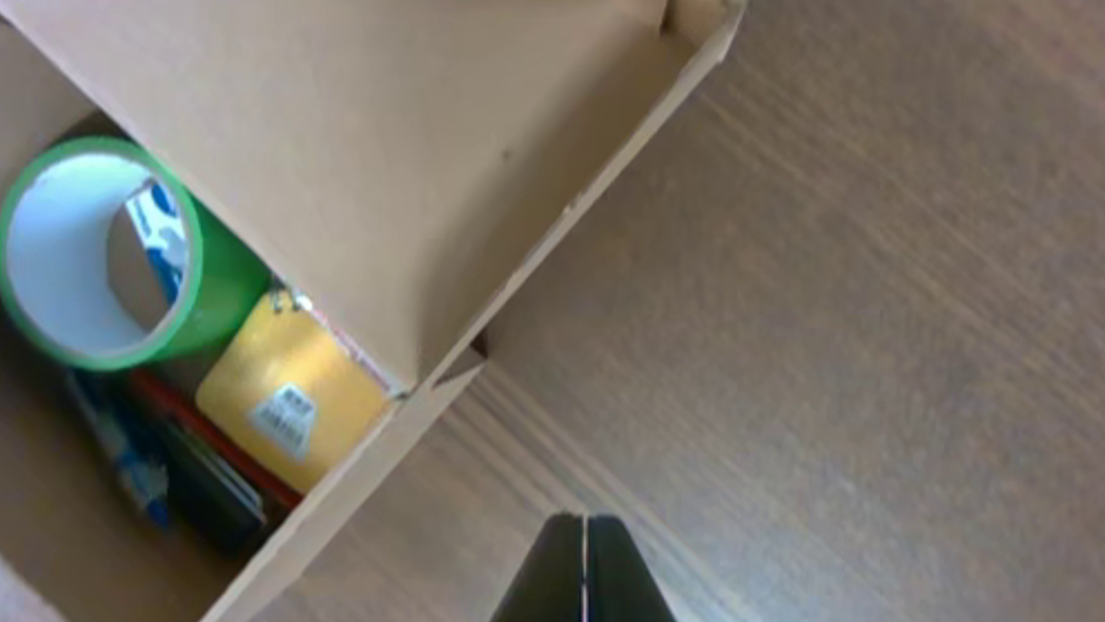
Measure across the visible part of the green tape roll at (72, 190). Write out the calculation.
Actual span ≈ 9.3 cm
Edge pixels: (21, 178), (196, 349)
Span in pixels = √((196 - 21)² + (349 - 178)²) = 245 px
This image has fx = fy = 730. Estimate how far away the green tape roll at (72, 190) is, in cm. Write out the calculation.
Depth = focal length × actual span / span in pixels = 730 × 9.3 / 245 = 27.7 cm
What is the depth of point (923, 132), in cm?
29.2
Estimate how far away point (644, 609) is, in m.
0.07
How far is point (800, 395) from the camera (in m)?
0.30
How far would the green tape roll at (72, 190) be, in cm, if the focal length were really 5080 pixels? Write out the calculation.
Depth = focal length × actual span / span in pixels = 5080 × 9.3 / 245 = 192.8 cm
